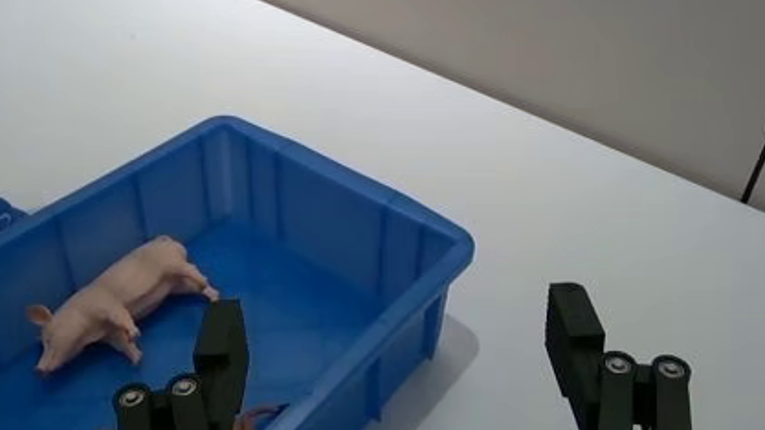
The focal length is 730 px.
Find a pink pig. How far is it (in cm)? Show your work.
Pixel: (131, 287)
Endpoints: (97, 277), (141, 358)
Size in the image = sqrt((141 - 97)^2 + (358 - 277)^2) = 92 px
Actual size ≈ 4.7 cm
Depth = focal length * actual size / size in the image = 730 * 4.7 / 92 = 37.3 cm
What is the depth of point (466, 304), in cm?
41.0
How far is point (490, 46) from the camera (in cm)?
59.6
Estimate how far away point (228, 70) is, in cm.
61.6
